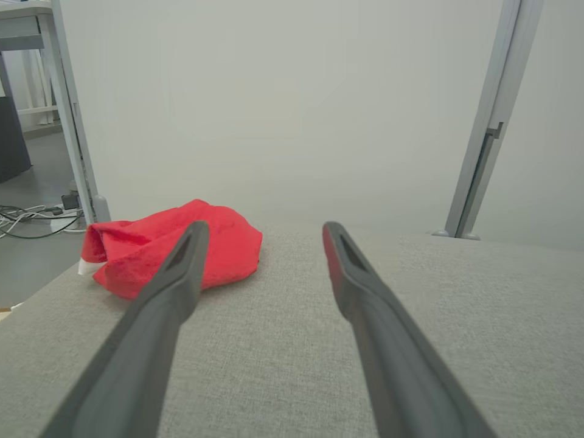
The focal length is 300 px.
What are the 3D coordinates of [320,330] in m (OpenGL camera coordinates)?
(0.026, -0.101, -0.274)

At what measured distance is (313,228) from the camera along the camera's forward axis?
1.536ft

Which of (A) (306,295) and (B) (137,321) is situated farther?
(A) (306,295)

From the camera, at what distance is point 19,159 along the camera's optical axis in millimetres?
1675

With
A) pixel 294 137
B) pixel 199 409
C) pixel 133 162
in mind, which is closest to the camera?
pixel 199 409

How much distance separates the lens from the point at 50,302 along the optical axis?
30.5 cm

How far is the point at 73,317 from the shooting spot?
0.283 m

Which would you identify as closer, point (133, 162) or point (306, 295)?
point (306, 295)

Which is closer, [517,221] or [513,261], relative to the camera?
[513,261]

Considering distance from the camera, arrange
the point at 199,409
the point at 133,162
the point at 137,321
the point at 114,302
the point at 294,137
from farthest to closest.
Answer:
1. the point at 133,162
2. the point at 294,137
3. the point at 114,302
4. the point at 199,409
5. the point at 137,321

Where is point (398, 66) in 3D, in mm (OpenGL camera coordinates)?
(223, 320, -619)

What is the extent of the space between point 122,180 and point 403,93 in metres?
0.789

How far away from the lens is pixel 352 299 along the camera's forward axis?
0.080m

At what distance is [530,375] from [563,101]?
24.74 inches

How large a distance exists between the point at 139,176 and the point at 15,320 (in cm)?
62.3

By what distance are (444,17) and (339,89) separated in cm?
23.4

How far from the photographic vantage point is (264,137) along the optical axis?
72.9 centimetres

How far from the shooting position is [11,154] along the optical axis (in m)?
1.628

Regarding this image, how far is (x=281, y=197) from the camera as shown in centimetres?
79.1

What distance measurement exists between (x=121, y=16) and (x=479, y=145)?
875mm

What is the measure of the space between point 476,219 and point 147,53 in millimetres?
895

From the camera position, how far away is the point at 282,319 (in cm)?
28.4

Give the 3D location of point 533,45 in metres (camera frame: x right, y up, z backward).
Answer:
(0.469, 0.337, -0.570)
